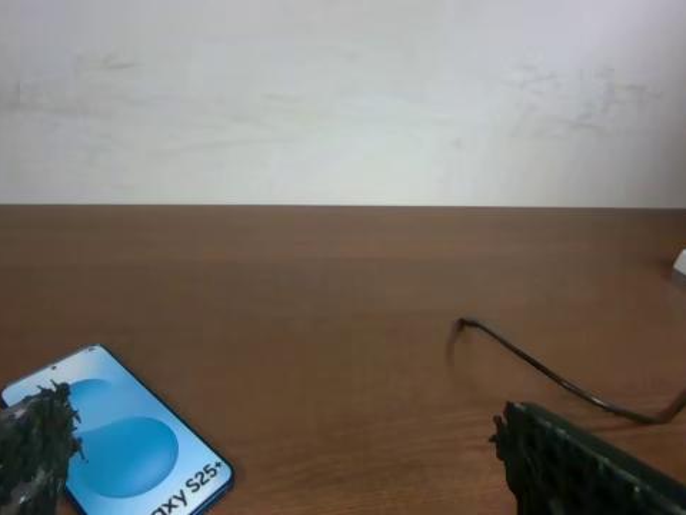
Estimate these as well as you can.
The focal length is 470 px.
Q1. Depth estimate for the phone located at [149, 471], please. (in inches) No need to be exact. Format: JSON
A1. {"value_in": 11}

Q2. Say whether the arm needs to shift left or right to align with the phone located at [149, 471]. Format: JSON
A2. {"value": "left"}

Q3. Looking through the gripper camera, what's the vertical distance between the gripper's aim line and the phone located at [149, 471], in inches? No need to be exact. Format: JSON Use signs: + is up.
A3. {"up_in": -6}

